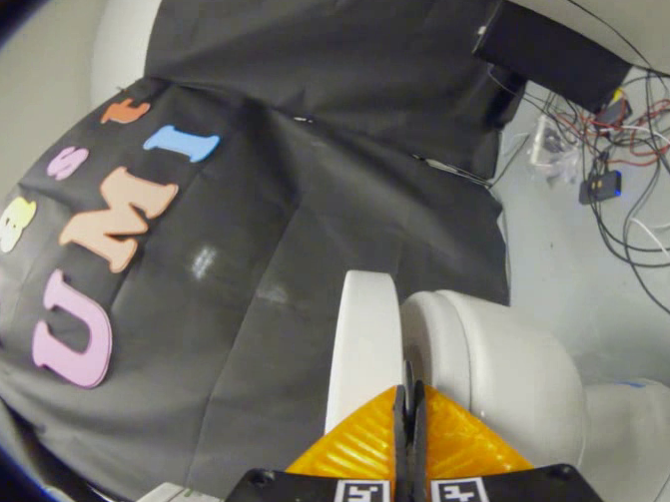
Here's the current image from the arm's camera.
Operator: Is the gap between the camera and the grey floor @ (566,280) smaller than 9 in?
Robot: no
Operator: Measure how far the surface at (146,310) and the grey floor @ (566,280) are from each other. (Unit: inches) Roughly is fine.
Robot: 40 in
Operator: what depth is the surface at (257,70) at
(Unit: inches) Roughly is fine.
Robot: 47 in
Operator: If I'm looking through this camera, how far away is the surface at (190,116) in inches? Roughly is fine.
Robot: 48 in
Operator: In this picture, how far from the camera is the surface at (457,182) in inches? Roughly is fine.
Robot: 47 in
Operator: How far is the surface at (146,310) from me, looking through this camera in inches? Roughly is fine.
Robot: 29 in
